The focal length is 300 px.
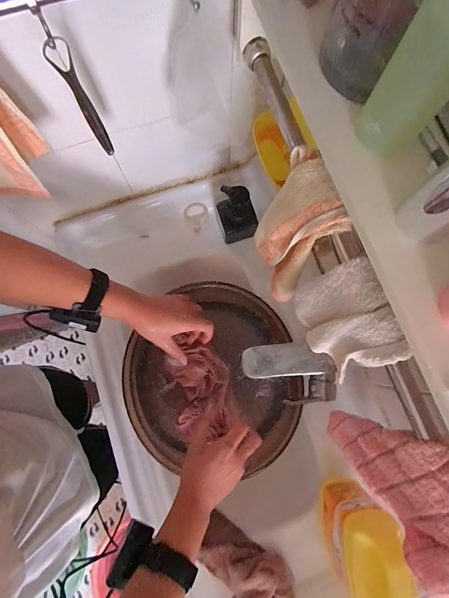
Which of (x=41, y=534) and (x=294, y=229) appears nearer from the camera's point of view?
(x=294, y=229)

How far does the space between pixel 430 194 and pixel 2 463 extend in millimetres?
534

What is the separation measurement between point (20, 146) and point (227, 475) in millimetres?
503

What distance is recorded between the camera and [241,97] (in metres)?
0.455

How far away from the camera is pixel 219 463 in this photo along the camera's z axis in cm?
43.2

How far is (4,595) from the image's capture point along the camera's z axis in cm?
29.6

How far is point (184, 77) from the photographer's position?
1.276ft

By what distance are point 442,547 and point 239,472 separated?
10.04 inches

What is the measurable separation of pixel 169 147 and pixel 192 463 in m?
0.511

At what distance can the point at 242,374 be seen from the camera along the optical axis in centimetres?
58.2

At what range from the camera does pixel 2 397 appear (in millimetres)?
461

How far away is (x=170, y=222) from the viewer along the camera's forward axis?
0.628 m

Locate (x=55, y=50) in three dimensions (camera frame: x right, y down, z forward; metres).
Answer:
(-0.142, -0.209, 0.255)

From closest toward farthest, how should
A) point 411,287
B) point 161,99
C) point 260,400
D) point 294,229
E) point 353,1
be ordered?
point 353,1, point 411,287, point 294,229, point 161,99, point 260,400

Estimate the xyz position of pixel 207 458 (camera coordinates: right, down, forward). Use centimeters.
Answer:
(-2.5, 23.5, 44.6)

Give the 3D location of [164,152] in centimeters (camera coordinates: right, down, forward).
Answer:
(-10.5, -25.5, 52.6)

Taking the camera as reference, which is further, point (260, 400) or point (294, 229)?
point (260, 400)

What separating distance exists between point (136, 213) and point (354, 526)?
618 mm

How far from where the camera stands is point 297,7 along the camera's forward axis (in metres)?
0.305

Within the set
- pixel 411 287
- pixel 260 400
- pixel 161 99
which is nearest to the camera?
pixel 411 287

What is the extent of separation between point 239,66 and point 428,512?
537mm

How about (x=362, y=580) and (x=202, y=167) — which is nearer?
(x=362, y=580)

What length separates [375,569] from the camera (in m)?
0.352
